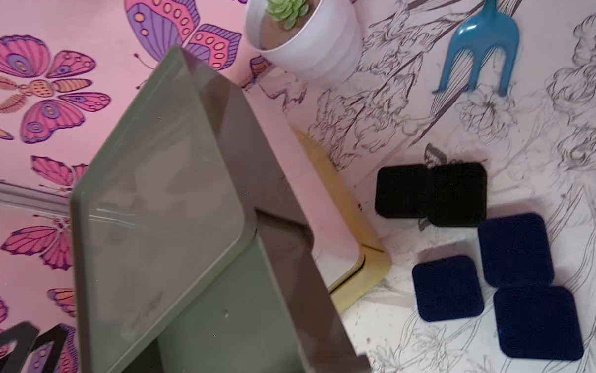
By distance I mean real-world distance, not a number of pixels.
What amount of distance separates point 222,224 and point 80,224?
0.215 m

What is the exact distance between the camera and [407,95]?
15.62 inches

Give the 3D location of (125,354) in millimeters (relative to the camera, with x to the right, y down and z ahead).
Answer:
(-127, 117, 252)

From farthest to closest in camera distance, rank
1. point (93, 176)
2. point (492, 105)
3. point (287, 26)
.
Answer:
point (287, 26) → point (93, 176) → point (492, 105)

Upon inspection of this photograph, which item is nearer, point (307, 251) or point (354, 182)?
point (307, 251)

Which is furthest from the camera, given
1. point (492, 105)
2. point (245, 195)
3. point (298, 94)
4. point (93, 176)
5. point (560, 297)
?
point (298, 94)

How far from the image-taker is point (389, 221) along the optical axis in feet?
1.210

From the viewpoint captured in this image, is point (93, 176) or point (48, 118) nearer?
point (93, 176)

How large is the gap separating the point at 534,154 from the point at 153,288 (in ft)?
1.133

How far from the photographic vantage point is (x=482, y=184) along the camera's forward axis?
296mm

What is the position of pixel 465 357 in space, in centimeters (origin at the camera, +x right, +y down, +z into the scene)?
(15.7, 14.9, 28.5)

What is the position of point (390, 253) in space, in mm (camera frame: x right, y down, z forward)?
(104, 71, 359)

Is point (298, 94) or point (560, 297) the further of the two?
point (298, 94)

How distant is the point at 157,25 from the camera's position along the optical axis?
0.536 m

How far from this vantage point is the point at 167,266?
244 millimetres

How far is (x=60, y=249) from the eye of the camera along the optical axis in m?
0.819

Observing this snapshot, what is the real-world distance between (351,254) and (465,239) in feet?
0.389

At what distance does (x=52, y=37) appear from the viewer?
1.754 feet

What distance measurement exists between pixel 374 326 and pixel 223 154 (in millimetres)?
240

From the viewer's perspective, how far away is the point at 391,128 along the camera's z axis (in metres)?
0.399

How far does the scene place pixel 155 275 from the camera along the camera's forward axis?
25.2 centimetres

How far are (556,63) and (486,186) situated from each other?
5.01 inches

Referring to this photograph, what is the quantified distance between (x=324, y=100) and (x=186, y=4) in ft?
0.771
